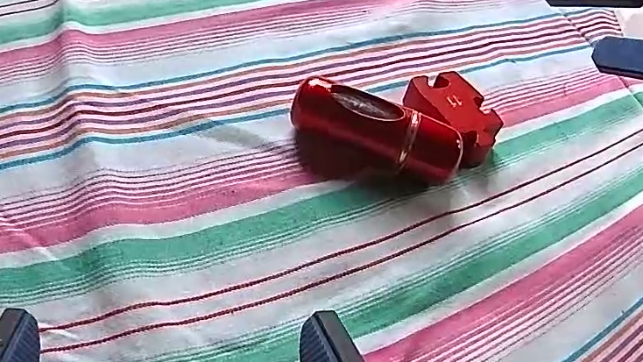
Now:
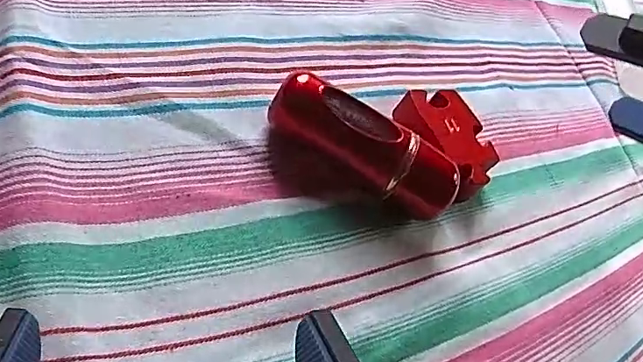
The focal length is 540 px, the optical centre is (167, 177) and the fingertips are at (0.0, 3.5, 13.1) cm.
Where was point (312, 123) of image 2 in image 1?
[327, 117]
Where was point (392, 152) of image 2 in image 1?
[398, 129]
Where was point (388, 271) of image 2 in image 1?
[412, 231]
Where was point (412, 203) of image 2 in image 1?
[425, 171]
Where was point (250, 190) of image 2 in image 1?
[284, 181]
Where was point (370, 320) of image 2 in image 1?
[401, 273]
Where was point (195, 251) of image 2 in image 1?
[244, 233]
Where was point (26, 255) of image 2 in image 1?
[105, 251]
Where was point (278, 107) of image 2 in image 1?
[296, 109]
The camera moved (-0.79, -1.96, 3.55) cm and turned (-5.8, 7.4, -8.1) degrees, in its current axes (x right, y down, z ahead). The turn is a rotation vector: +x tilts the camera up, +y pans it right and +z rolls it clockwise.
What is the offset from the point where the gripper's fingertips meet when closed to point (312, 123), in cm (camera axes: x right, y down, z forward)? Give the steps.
Same point in image 1: (327, 117)
Lens distortion: small
Without the rotation = (327, 117) rotated by (5.8, -7.4, 8.1) degrees = (266, 82)
Disparity in x = 266 − 312 = -46 px
Pixels from centre = 266 − 167 = 99 px
Depth = (focal length × move right − pixels from centre × move ahead) ÷ disparity = (540 × (-0.79) − 99 × 3.55) ÷ (-46) = (-426.6 − 351.45) ÷ (-46) = -778.05 ÷ (-46) = 16.9 cm
Right of the camera ≈ 4.7 cm
Down from the camera ≈ -1.8 cm
From the fingertips = (right, down, depth) − fingertips = (4.7, -1.8, 16.9) − (0.0, 3.5, 13.1) = (4.7, -5.3, 3.8) cm
Between the fingers? no
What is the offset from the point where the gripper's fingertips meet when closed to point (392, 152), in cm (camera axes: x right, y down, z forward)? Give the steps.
Same point in image 1: (398, 129)
Lens distortion: significant, but it mostly cancels in the depth
Without the rotation = (398, 129) rotated by (5.8, -7.4, 8.1) degrees = (330, 104)
Disparity in x = 330 − 392 = -62 px
Pixels from centre = 330 − 167 = 163 px
Depth = (focal length × move right − pixels from centre × move ahead) ÷ disparity = (540 × (-0.79) − 163 × 3.55) ÷ (-62) = (-426.6 − 578.65) ÷ (-62) = -1005.25 ÷ (-62) = 16.2 cm
Right of the camera ≈ 7.3 cm
Down from the camera ≈ -0.8 cm
From the fingertips = (right, down, depth) − fingertips = (7.3, -0.8, 16.2) − (0.0, 3.5, 13.1) = (7.3, -4.3, 3.1) cm
Between the fingers? no
